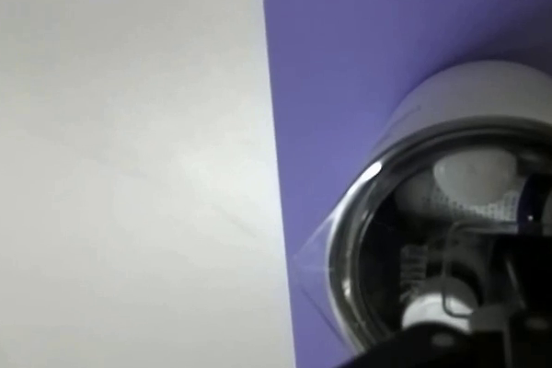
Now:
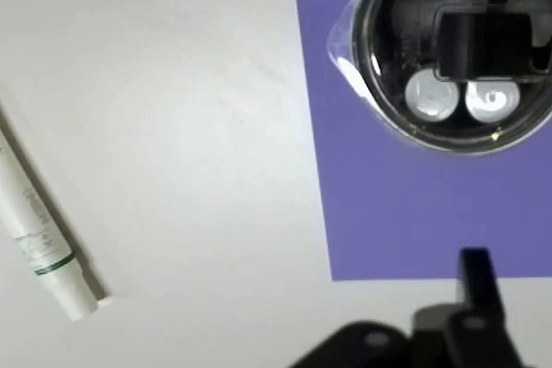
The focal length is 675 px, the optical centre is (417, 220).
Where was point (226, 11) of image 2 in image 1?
[188, 151]
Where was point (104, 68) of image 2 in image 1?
[35, 207]
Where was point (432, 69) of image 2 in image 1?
[442, 295]
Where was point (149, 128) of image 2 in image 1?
[88, 279]
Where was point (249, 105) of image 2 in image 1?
[213, 261]
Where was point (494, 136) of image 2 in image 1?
out of view
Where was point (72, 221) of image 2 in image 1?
out of view
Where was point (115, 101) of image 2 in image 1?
[47, 246]
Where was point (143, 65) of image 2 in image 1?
[84, 207]
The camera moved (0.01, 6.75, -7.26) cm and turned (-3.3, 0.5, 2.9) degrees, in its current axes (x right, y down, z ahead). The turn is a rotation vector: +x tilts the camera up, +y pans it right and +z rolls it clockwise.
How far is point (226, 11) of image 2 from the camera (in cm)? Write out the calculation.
In image 1: (188, 151)
Lens distortion: small
Without the rotation = (188, 151) rotated by (3.3, -0.5, -2.9) degrees = (176, 123)
Disparity in y = 123 − 11 = 112 px
Pixels from centre = 123 − 220 = -97 px
Depth = (focal length × move down − pixels from centre × move ahead) ÷ disparity = (675 × 6.75 − (-97) × (-7.26)) ÷ 112 = (4556.25 − 704.22) ÷ 112 = 3852.03 ÷ 112 = 34.4 cm
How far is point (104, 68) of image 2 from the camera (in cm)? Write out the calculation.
In image 1: (35, 207)
Lens distortion: small
Without the rotation = (35, 207) rotated by (3.3, -0.5, -2.9) degrees = (25, 188)
Disparity in y = 188 − 68 = 120 px
Pixels from centre = 188 − 220 = -32 px
Depth = (focal length × move down − pixels from centre × move ahead) ÷ disparity = (675 × 6.75 − (-32) × (-7.26)) ÷ 120 = (4556.25 − 232.32) ÷ 120 = 4323.93 ÷ 120 = 36.0 cm
